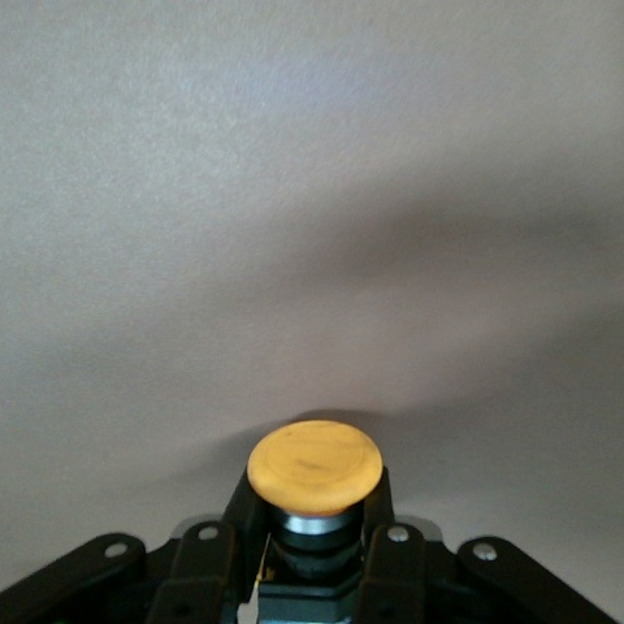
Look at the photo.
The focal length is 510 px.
the yellow-capped button physical width: 1.5 in
